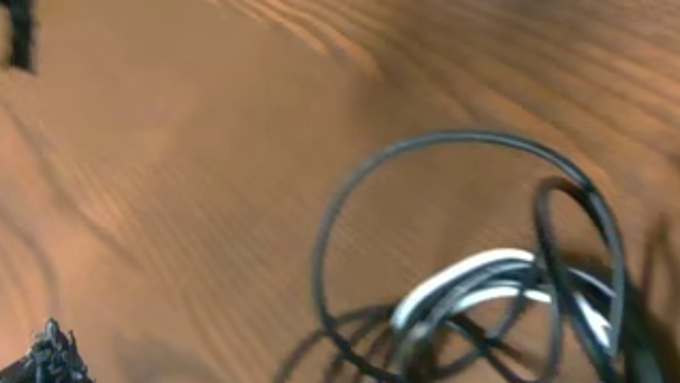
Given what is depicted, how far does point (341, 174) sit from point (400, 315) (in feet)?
0.374

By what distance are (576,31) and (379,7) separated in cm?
14.5

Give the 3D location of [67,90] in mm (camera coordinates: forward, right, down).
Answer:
(648, -244, -92)

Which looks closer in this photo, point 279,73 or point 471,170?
point 471,170

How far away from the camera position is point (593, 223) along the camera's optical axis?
29.1 cm

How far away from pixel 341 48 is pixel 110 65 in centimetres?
26.8

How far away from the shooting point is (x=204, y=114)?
0.502 meters

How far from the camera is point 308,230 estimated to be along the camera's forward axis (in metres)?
0.389

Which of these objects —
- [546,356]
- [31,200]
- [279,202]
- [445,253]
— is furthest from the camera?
[31,200]

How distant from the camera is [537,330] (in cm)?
28.6

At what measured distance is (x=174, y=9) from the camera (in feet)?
1.995

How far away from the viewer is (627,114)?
30.5 cm

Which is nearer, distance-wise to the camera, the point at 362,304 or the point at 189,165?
the point at 362,304

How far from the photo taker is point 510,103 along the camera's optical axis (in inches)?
13.67

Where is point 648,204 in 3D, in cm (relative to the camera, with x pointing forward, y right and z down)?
(28.1, 13.0, 0.6)

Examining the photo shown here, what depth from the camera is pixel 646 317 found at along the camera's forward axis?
0.262 m

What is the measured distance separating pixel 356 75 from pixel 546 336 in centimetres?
20.9

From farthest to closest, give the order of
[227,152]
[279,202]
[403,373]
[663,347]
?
[227,152], [279,202], [403,373], [663,347]

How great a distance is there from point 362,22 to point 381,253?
17.2 cm

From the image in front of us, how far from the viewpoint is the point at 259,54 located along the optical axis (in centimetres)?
49.9

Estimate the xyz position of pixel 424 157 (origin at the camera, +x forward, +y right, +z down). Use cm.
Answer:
(36.5, 4.5, -1.8)

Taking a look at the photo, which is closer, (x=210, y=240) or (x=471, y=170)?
(x=471, y=170)

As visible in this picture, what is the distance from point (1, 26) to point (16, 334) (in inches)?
15.65
